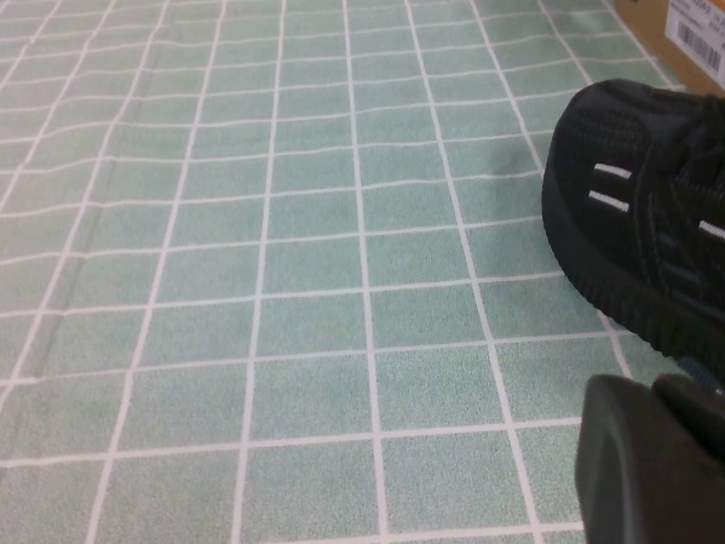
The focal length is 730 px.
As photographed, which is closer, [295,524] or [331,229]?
[295,524]

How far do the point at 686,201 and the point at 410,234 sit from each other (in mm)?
126

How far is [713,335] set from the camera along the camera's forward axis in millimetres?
247

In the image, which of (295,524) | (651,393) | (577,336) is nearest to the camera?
(651,393)

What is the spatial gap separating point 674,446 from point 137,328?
26.5cm

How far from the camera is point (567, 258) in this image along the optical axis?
0.310 meters

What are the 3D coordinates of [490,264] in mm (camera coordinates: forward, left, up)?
(327, -57, 3)

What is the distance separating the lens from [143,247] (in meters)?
0.354

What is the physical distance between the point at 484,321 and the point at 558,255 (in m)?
0.047

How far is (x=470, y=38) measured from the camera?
1.649ft

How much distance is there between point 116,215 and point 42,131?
0.112m

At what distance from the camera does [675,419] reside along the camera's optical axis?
9.2 centimetres

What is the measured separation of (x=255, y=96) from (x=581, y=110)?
0.728 ft

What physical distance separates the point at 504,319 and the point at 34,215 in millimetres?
247

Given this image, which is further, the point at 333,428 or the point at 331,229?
the point at 331,229

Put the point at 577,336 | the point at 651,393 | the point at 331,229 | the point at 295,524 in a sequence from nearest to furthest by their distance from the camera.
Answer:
the point at 651,393 < the point at 295,524 < the point at 577,336 < the point at 331,229

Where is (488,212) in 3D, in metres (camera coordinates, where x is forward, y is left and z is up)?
(0.356, -0.061, 0.029)

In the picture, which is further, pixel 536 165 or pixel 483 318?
pixel 536 165

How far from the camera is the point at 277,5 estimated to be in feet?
1.868

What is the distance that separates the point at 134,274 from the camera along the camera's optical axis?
340 mm

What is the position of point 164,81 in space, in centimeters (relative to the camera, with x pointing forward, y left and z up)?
(48.6, 13.1, 12.6)

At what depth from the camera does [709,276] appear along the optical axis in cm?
25.0

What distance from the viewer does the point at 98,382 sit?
291 millimetres
